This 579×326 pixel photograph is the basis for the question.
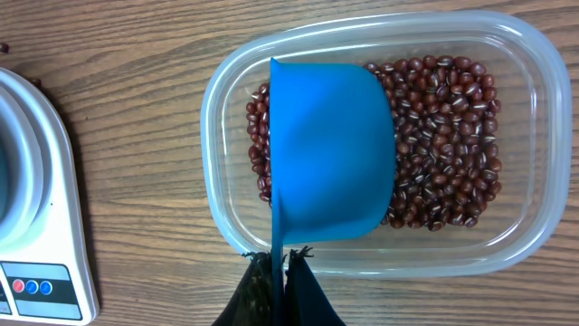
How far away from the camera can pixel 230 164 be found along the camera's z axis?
0.721 ft

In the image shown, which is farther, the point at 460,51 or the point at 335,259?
the point at 335,259

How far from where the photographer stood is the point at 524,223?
0.189m

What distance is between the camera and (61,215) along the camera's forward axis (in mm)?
228

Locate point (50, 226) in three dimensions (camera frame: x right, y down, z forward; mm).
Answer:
(-187, 52, 230)

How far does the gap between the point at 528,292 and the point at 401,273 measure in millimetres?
83

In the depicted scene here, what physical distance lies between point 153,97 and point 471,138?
0.215 meters

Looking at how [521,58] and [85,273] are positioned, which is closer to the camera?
[521,58]

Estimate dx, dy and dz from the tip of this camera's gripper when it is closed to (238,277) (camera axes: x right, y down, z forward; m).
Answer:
(-0.038, 0.057, 0.137)

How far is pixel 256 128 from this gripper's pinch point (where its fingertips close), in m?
0.097

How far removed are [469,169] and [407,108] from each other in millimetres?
46

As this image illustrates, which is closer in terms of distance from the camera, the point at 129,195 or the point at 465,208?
the point at 465,208

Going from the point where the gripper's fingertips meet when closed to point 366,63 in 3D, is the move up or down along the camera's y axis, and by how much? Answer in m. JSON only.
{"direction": "up", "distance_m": 0.086}

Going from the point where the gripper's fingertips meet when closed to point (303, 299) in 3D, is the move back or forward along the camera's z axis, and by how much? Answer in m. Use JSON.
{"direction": "back", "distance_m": 0.031}

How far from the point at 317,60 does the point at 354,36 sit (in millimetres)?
21

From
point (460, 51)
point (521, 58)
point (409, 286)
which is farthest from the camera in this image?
point (409, 286)

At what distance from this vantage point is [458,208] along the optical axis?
5.99 inches

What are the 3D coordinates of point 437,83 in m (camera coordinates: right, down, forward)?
(0.078, -0.040, 0.151)

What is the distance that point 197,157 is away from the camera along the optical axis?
0.737 feet

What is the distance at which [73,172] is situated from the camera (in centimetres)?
23.5

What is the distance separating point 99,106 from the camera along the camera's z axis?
234 millimetres

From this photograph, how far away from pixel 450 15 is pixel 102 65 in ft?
0.785

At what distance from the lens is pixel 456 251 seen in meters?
0.199

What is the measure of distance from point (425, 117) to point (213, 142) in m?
0.114

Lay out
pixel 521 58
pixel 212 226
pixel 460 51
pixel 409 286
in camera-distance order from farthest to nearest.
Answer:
pixel 212 226 → pixel 409 286 → pixel 521 58 → pixel 460 51

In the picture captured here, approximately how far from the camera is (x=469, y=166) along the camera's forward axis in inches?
6.03

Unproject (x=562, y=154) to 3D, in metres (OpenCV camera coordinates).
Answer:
(0.112, -0.003, 0.118)
